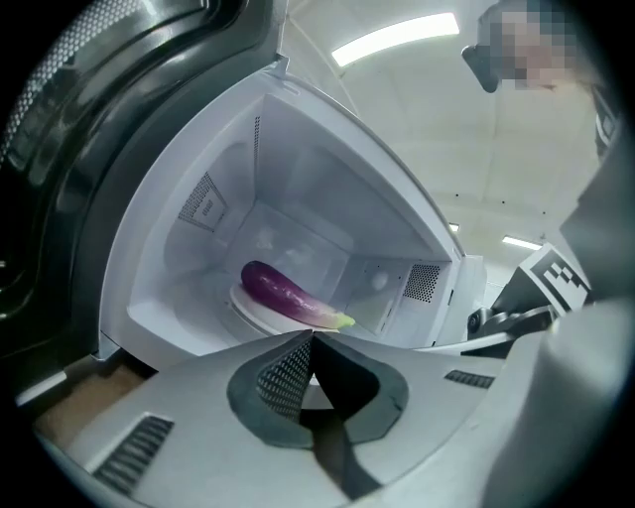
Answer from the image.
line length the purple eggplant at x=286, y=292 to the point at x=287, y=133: 6.1 inches.
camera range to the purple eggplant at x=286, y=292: 6.3 inches.
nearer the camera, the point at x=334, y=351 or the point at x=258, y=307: The point at x=334, y=351.
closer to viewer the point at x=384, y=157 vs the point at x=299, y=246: The point at x=384, y=157.
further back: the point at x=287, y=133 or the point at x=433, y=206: The point at x=433, y=206.
